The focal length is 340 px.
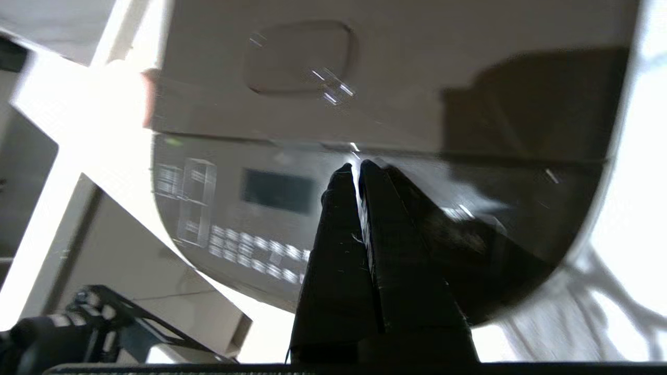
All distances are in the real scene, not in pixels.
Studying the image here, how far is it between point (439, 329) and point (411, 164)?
0.237ft

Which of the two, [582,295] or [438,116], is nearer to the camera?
[438,116]

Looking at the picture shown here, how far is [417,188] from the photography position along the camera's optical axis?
126 mm

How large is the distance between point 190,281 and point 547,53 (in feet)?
3.115

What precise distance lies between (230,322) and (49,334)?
2.269ft

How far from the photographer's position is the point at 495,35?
0.373ft

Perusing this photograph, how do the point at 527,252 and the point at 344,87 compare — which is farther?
the point at 344,87

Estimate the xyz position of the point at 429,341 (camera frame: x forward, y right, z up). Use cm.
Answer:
(6.2, 1.7, -2.9)

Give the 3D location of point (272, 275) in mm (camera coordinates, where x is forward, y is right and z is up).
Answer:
(158, -30, -41)

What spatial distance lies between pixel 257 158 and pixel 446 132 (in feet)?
0.289

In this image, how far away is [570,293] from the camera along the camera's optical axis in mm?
228

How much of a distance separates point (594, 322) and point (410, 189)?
18.9 cm

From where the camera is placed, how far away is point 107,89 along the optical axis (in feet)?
1.950

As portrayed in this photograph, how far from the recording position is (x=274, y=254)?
6.21 inches

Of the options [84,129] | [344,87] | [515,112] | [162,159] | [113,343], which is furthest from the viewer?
[84,129]

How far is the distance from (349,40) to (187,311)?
37.28 inches

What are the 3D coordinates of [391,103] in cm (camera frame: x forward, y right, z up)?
(13.0, 2.2, 3.3)

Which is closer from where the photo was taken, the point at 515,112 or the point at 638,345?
the point at 515,112

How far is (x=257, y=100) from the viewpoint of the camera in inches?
6.36

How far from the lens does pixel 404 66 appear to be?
0.419ft

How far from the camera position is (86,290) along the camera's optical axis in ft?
1.582

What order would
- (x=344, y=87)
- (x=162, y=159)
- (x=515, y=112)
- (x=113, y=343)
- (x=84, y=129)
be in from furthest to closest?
(x=84, y=129) > (x=113, y=343) > (x=162, y=159) > (x=344, y=87) > (x=515, y=112)

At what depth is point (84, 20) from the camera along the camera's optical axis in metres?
0.579
